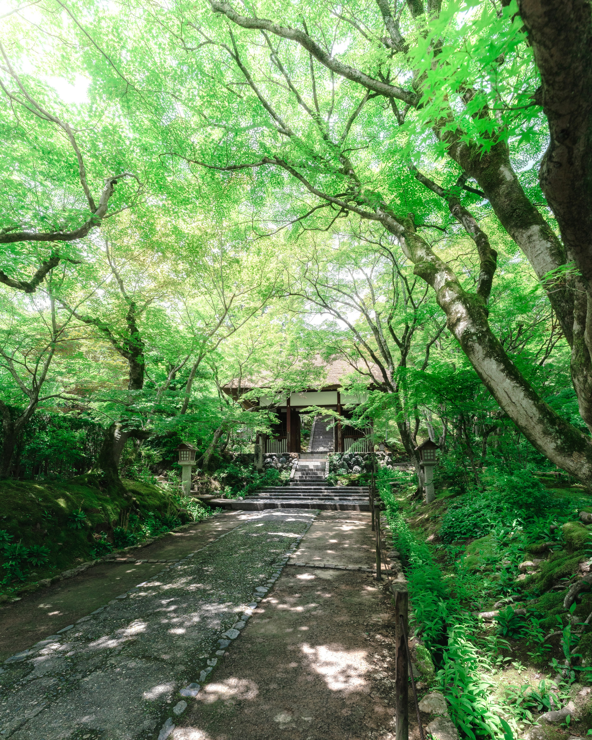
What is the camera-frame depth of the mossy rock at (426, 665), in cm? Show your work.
Opposite edges: (415, 645), (433, 679)
Actual size across the view ≈ 34.5 cm
Apparent size = √((433 - 415)² + (679 - 645)²) = 38 px
Focal length ≈ 350 px
Distance = focal length · actual size / apparent size = 350 · 34.5 / 38 = 317.8 cm
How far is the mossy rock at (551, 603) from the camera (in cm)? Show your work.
Opposite edges: (534, 607), (564, 596)
Actual size across the view ≈ 30.9 cm
Apparent size = √((564 - 534)² + (607 - 596)²) = 32 px
Distance = focal length · actual size / apparent size = 350 · 30.9 / 32 = 338.0 cm
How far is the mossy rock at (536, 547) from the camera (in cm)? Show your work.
Opposite edges: (524, 550), (550, 544)
Actual size across the view ≈ 33.3 cm
Apparent size = √((550 - 524)² + (550 - 544)²) = 27 px
Distance = focal length · actual size / apparent size = 350 · 33.3 / 27 = 431.7 cm
